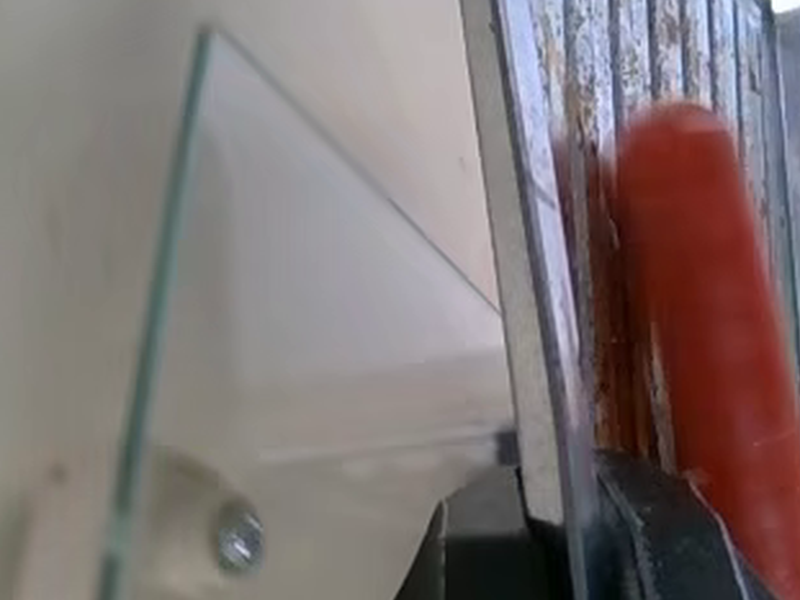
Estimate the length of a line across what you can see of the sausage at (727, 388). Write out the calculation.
Real size ≈ 1.5 cm
Endpoints: (665, 402), (793, 374)
Apparent size = sqrt((793 - 665)^2 + (402 - 374)^2) = 131 px
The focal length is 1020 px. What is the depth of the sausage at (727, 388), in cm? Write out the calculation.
Distance = focal length * real size / apparent size = 1020 * 1.5 / 131 = 11.7 cm
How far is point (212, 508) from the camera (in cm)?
19.4
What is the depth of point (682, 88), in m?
0.15
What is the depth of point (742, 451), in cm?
10.4
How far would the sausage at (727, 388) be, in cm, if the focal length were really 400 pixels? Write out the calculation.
Distance = focal length * real size / apparent size = 400 * 1.5 / 131 = 4.6 cm
